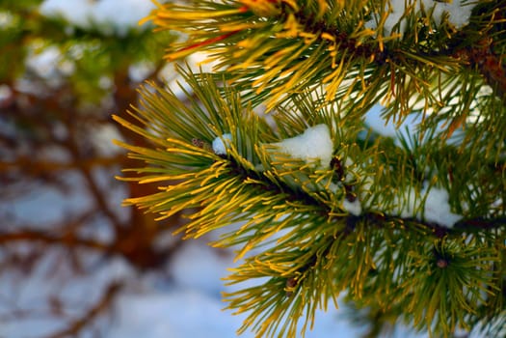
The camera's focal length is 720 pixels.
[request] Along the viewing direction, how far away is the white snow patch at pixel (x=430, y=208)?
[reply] About 39.8 cm from the camera.
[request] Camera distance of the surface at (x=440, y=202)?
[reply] Looks like 40.2 cm.
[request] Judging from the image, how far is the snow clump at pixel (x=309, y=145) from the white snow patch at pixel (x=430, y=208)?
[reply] It comes to 8.8 cm.
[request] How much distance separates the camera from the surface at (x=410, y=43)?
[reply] Maybe 34.3 cm.
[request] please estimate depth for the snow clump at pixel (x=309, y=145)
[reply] The snow clump at pixel (x=309, y=145) sits about 35.7 cm away.
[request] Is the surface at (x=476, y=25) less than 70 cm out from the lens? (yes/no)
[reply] Yes
